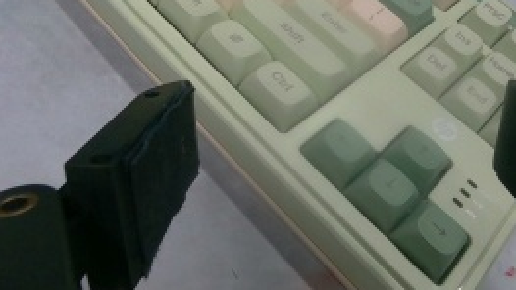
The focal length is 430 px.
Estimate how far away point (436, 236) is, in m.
0.122
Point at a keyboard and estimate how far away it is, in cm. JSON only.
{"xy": [350, 51], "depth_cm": 15.9}
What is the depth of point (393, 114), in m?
0.155
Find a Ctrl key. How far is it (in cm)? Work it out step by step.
Pixel: (277, 93)
Endpoints: (255, 70), (303, 119)
Apparent size = √((303 - 255)² + (119 - 70)²) = 69 px
True size ≈ 2.3 cm
Distance = focal length × true size / apparent size = 430 × 2.3 / 69 = 14.3 cm
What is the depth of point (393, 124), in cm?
15.2
